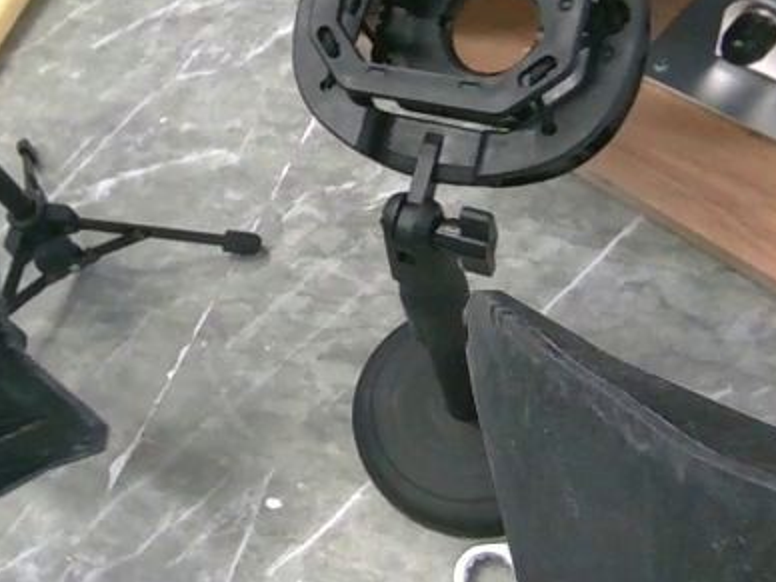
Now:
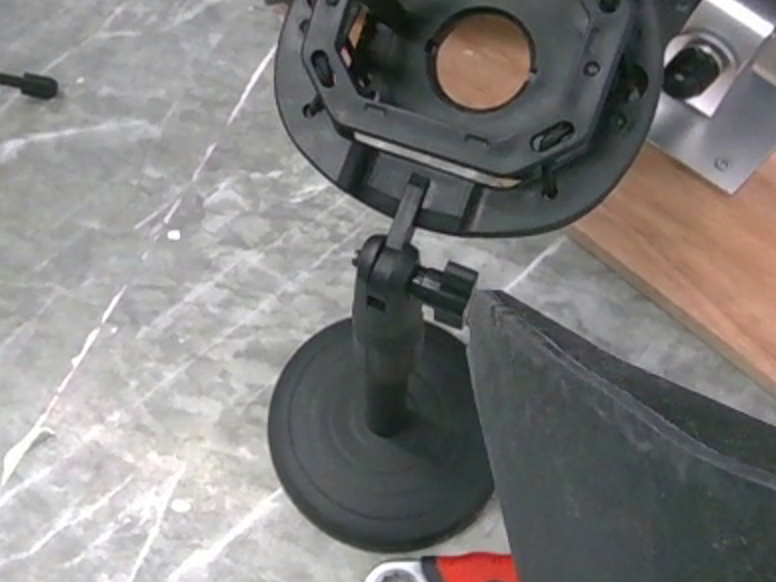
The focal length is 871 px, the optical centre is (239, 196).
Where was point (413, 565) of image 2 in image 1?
[502, 547]
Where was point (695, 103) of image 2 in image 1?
[759, 68]
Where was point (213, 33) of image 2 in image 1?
[282, 62]
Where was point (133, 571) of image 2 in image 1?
[231, 567]
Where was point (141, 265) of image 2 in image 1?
[226, 281]
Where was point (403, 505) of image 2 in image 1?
[488, 487]
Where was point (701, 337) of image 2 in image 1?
out of view
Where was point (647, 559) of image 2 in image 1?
on the gripper
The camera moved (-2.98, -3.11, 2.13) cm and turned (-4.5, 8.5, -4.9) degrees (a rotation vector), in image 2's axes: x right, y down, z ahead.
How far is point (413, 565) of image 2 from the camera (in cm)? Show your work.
In image 1: (502, 547)
Lens distortion: small
With the camera's turn undone = (502, 547) rotated by (4.5, -8.5, 4.9) degrees = (335, 475)
Shift in y = 475 - 565 = -90 px
Pixels from centre = 475 - 196 = 279 px
Depth = (focal length * move down - pixels from centre * move ahead) / shift = (871 * (-3.11) - 279 * 2.13) / (-90) = (-2708.81 - 594.27) / (-90) = -3303.08 / (-90) = 36.7 cm
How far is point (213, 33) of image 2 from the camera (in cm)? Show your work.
In image 1: (282, 62)
Lens distortion: small
With the camera's turn undone = (282, 62) rotated by (4.5, -8.5, 4.9) degrees = (167, -11)
Shift in x = 167 - 213 = -46 px
Pixels from centre = 167 - 239 = -72 px
Depth = (focal length * move right - pixels from centre * move ahead) / shift = (871 * (-2.98) - (-72) * 2.13) / (-46) = (-2595.58 - (-153.36)) / (-46) = -2442.22 / (-46) = 53.1 cm
